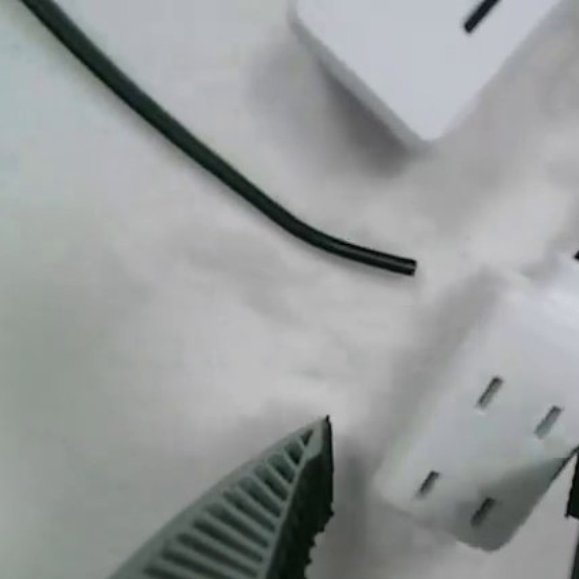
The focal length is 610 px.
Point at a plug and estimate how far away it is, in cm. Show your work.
Pixel: (522, 394)
Opposite edges: (451, 360), (578, 446)
Apparent span = sqrt((578 - 451)^2 + (446 - 360)^2) = 153 px
Real span ≈ 3.0 cm
Depth = focal length * real span / apparent span = 610 * 3.0 / 153 = 12.0 cm
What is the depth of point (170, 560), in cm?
9.0
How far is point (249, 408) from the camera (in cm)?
13.5
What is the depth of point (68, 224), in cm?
12.3
